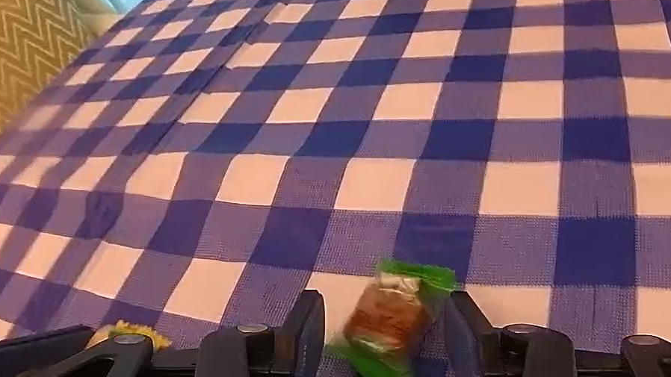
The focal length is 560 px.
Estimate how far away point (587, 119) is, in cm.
22.0
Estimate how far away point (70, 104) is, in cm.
35.7
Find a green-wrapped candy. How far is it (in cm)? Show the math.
Location: (389, 327)
Opposite edges: (359, 298), (422, 336)
Apparent size = sqrt((422 - 359)^2 + (336 - 298)^2) = 74 px
True size: about 2.2 cm
Distance from the camera = focal length * true size / apparent size = 560 * 2.2 / 74 = 16.6 cm
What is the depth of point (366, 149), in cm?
23.9
